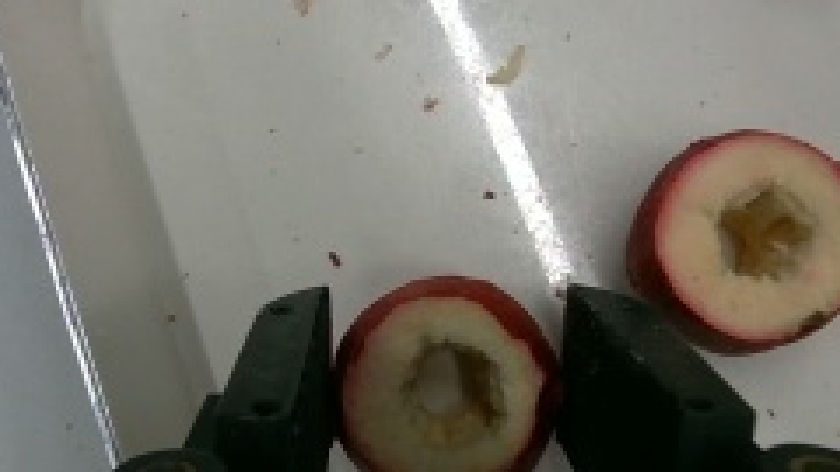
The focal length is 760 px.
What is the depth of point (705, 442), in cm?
6.7
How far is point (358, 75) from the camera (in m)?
0.12
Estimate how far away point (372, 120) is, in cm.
11.9
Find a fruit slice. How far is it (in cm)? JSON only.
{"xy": [449, 365], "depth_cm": 8.6}
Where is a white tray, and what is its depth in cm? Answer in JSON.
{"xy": [309, 155], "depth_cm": 11.9}
